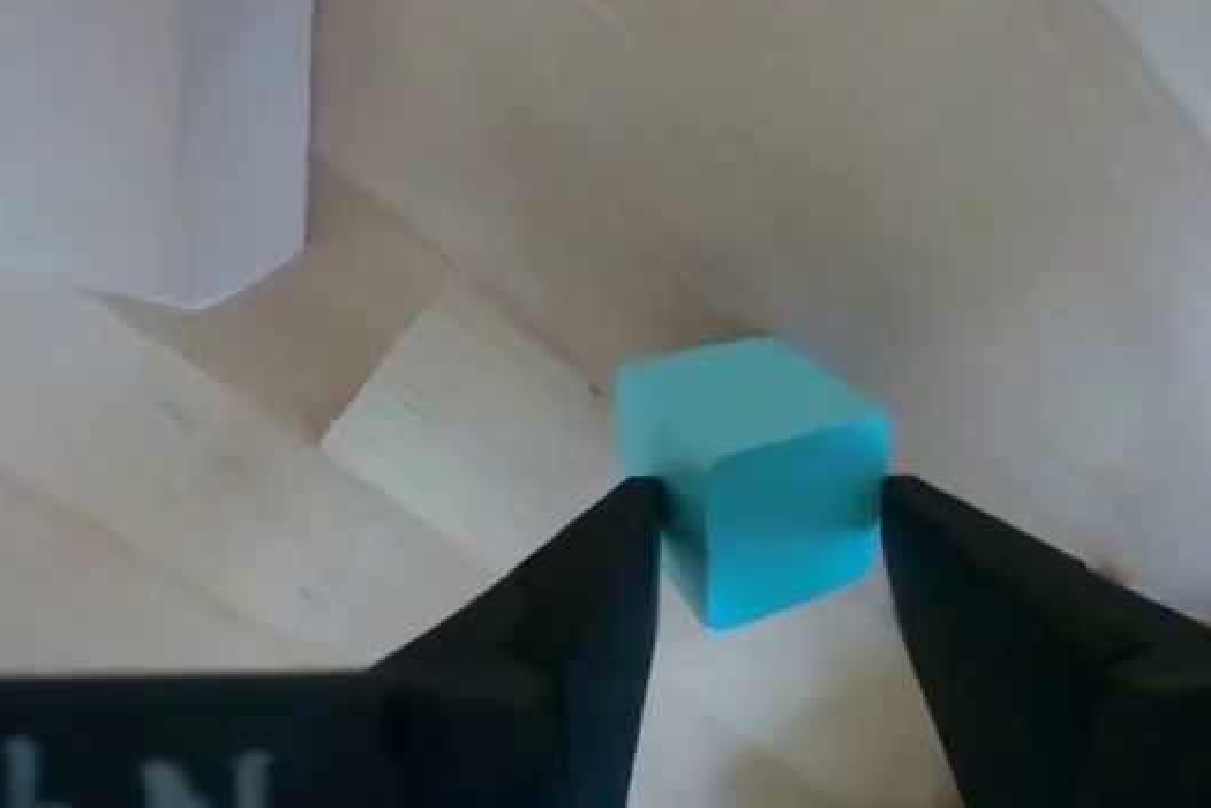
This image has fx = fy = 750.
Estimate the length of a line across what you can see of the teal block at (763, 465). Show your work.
Real span: about 4.2 cm
Endpoints: (718, 344), (813, 597)
Span in pixels = sqrt((813 - 718)^2 + (597 - 344)^2) = 270 px
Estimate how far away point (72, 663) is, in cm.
17.7
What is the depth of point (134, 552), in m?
0.160
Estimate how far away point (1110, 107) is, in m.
0.111
